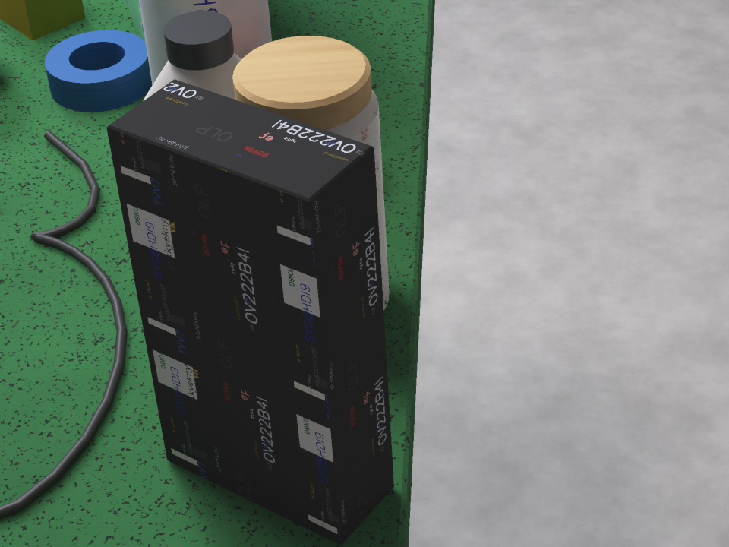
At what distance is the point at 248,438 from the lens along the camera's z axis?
61.9 centimetres

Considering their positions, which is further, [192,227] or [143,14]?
[143,14]

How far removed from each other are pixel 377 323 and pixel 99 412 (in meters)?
0.160

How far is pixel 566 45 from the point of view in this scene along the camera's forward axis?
91.75 inches

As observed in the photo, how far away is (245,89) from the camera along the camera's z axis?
0.651 meters

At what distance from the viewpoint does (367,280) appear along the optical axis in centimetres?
57.0

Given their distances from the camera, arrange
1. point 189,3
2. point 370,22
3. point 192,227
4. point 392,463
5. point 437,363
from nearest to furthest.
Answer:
point 192,227, point 392,463, point 189,3, point 370,22, point 437,363

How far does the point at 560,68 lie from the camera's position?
2.281m

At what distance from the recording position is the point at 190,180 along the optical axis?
0.550m

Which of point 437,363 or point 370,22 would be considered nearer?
point 370,22

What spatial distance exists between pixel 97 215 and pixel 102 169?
4.2cm

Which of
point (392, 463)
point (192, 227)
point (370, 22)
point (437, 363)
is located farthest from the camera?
point (437, 363)

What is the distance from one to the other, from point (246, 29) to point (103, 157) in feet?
0.369

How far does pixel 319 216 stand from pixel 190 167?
0.052 meters

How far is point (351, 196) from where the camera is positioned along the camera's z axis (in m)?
0.541

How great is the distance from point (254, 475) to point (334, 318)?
0.102 metres

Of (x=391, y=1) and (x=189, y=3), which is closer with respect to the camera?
(x=189, y=3)

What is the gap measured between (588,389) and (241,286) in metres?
1.218

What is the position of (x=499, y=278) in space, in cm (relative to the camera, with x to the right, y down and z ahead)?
(16.3, 0.6, 190.6)

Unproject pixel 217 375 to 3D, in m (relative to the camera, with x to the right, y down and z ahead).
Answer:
(-0.057, 0.039, 0.608)

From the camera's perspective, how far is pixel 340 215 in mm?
539

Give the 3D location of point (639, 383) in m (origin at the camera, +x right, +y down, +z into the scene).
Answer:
(0.304, 0.122, 1.747)

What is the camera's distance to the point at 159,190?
0.564 meters
